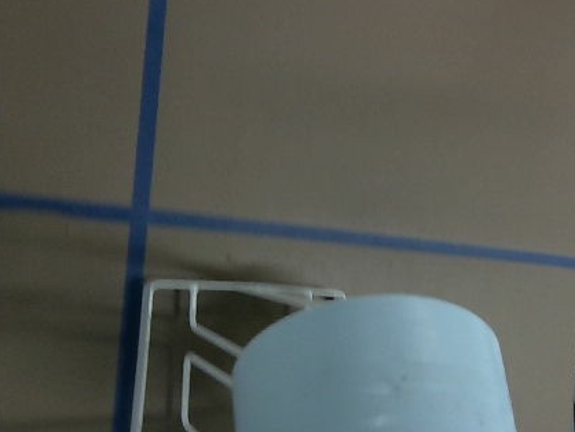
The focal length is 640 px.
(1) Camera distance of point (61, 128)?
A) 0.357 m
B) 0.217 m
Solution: A
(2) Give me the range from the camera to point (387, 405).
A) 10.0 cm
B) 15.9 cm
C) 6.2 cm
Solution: B
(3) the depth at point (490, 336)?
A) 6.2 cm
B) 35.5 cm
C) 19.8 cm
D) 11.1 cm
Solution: C
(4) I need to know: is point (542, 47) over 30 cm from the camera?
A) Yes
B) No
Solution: A
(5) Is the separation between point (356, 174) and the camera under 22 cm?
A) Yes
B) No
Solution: B
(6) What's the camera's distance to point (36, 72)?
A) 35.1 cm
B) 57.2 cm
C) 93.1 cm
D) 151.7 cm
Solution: A
